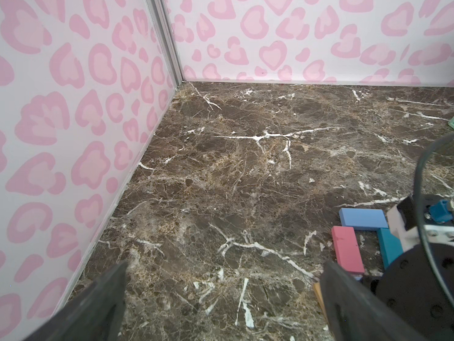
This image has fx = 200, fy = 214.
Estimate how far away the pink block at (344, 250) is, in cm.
29.6
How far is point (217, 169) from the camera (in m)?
0.429
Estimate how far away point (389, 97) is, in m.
0.489
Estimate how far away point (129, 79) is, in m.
0.479
